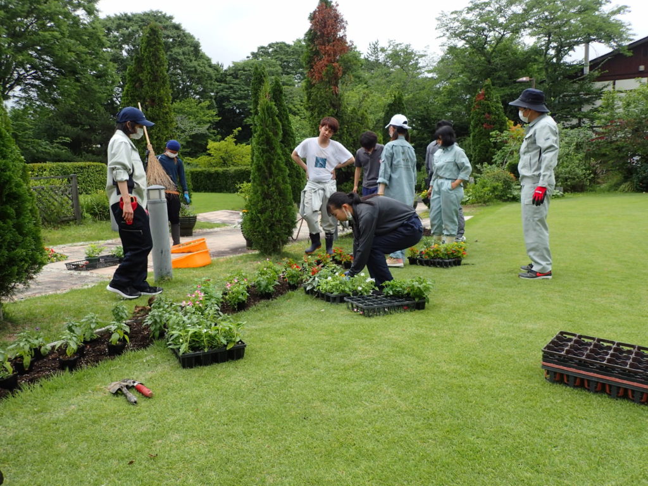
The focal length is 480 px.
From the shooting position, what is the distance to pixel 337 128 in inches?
283

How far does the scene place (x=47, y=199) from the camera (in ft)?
38.2

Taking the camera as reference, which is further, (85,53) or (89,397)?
(85,53)

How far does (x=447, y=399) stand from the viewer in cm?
277

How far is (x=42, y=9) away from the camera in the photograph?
25.4m

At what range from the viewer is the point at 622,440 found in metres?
2.32

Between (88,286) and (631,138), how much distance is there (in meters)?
19.2

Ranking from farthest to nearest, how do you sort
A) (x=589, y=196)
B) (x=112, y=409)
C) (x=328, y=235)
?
1. (x=589, y=196)
2. (x=328, y=235)
3. (x=112, y=409)

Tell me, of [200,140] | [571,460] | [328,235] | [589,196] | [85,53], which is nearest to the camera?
[571,460]

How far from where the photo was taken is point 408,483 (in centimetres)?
207

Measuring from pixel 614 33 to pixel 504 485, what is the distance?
33067 mm

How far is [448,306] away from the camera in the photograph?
4.68m

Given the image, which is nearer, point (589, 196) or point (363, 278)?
point (363, 278)

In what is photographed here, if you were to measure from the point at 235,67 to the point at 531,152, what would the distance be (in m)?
40.4

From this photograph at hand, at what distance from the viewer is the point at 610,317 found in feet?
13.5

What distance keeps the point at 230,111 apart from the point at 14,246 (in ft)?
131

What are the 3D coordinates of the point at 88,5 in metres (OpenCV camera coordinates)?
(-13.94, -14.09, 28.22)

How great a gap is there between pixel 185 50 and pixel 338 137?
1227 inches

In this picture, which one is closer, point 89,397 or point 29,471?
point 29,471

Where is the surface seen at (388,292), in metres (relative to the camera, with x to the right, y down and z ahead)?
(0.64, 0.49, 4.73)

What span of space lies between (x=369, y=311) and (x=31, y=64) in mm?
29433

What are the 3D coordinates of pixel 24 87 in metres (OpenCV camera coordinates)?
(-17.32, -9.04, 27.58)

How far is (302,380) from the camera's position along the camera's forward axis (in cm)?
308
